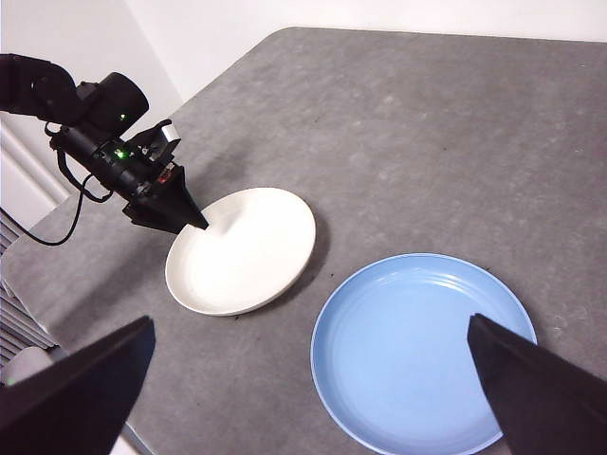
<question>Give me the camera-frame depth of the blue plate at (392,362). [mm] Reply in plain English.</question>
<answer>From the lens, the blue plate at (392,362) is about 404 mm away.</answer>
